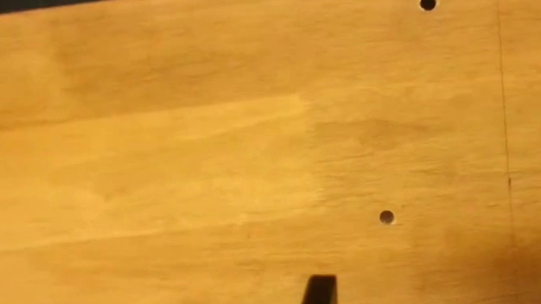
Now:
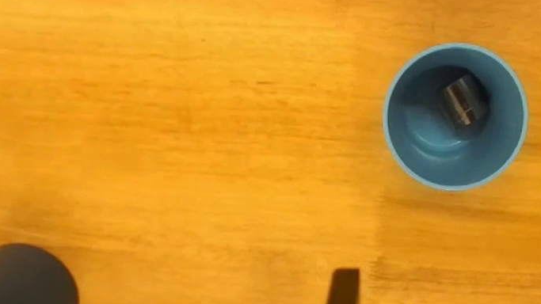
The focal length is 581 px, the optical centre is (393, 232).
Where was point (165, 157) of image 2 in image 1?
out of view
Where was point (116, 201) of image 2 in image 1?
out of view
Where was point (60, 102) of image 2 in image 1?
out of view
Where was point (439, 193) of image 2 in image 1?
out of view
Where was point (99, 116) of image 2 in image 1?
out of view
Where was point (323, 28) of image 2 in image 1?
out of view
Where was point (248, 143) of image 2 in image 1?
out of view
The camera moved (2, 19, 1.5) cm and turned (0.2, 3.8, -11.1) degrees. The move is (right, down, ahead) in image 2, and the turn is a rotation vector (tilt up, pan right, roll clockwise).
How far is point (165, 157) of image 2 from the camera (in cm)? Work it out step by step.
Same point in image 1: out of view, so can't triangulate
Estimated depth ≈ 40.0 cm
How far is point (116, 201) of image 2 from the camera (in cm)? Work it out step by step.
Same point in image 1: out of view, so can't triangulate
Estimated depth ≈ 40.9 cm
